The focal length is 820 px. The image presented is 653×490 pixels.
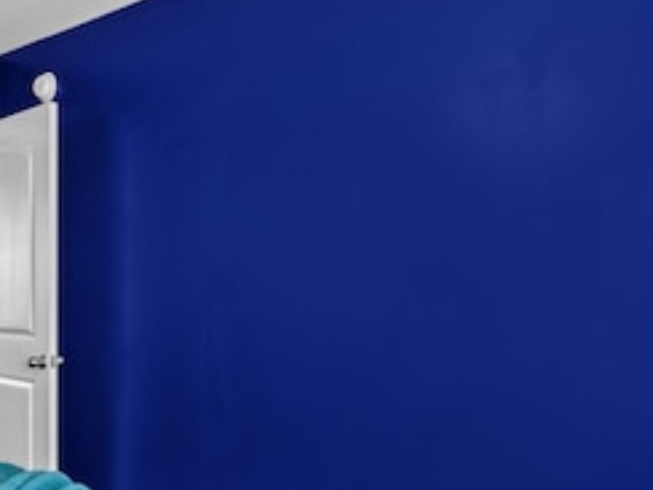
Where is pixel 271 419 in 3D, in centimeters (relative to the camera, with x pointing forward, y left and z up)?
(288, 20, -62)

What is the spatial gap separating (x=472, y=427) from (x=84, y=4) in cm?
236

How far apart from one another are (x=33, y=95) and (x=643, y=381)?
2.93 m

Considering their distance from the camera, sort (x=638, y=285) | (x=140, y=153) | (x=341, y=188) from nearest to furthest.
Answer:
1. (x=638, y=285)
2. (x=341, y=188)
3. (x=140, y=153)

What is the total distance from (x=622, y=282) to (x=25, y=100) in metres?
2.88

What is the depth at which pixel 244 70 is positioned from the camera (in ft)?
9.99

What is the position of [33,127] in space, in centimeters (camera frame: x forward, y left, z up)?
(341, 127, 51)

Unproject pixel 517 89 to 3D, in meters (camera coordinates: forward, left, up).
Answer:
(2.46, -0.51, 0.43)

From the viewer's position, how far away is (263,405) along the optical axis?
2903 millimetres

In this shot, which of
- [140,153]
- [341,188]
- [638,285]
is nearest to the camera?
[638,285]

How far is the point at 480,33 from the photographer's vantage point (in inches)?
99.9

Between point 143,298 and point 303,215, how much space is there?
0.86 metres

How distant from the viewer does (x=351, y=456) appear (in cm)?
269

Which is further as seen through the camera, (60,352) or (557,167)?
(60,352)

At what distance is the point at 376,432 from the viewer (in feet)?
8.67

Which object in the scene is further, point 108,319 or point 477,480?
point 108,319

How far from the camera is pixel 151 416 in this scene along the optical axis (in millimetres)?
3230

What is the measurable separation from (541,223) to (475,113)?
38 cm

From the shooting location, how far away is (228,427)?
9.82 feet

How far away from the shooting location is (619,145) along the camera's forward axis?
90.1 inches

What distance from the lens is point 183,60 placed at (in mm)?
3241

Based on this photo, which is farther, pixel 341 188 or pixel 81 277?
pixel 81 277

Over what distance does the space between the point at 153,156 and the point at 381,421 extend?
4.74ft
